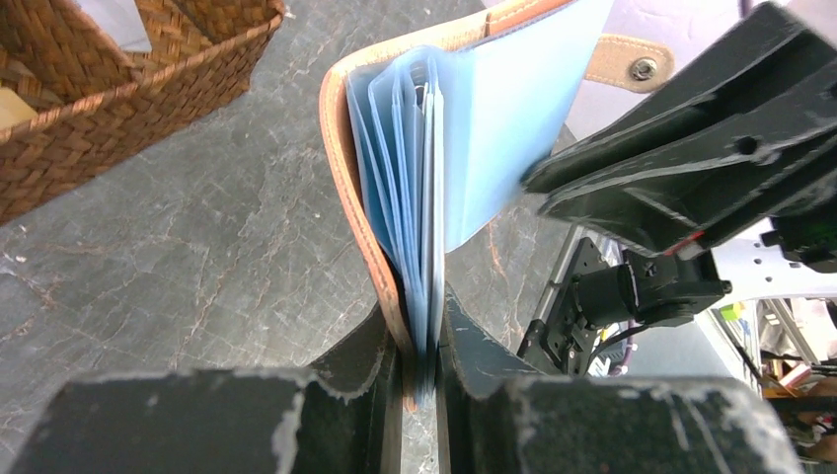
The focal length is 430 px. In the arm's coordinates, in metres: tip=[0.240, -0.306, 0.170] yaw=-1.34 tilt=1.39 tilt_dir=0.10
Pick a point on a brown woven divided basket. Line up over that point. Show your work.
Brown woven divided basket: at (114, 98)
Spot straight below the gripper: (264, 361)
Offset right in the image ≈ -0.109 m
Offset up in the image ≈ 0.087 m
Image right, in the arm's axes = (cos(yaw), sin(yaw)) = (cos(-1.34), sin(-1.34)) = (0.229, -0.973)
Image up, in the arm's axes = (-sin(yaw), cos(yaw)) = (0.973, 0.229)
Move = offset right × image right + offset up × image up = -0.109 × (0.229, -0.973) + 0.087 × (0.973, 0.229) = (0.060, 0.126) m
Target = tip + move = (0.240, -0.306) + (0.060, 0.126) = (0.300, -0.180) m
Length of the move = √(0.060² + 0.126²) = 0.140 m
Lined up already (within 0.02 m)? 0.140 ≥ 0.02, so no
